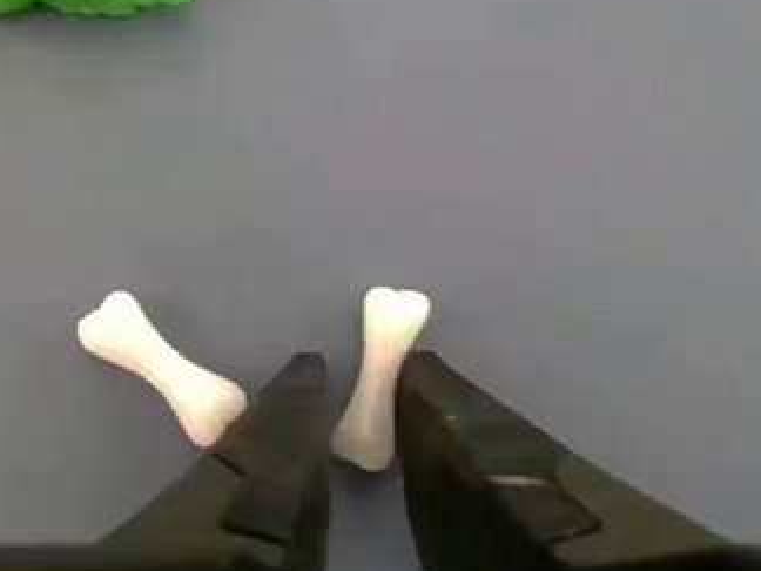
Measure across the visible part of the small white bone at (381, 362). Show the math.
Physical size ≈ 2.2 cm
Edge pixels: (357, 463), (400, 290)
Size in pixels = √((400 − 357)² + (463 − 290)²) = 178 px
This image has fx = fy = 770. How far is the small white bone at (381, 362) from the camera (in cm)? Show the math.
Distance from the camera = focal length × physical size / size in pixels = 770 × 2.2 / 178 = 9.5 cm
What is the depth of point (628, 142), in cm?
10.3
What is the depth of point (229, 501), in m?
0.07
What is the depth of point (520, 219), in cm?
10.1
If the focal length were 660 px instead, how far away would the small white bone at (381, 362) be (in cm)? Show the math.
Distance from the camera = focal length × physical size / size in pixels = 660 × 2.2 / 178 = 8.2 cm
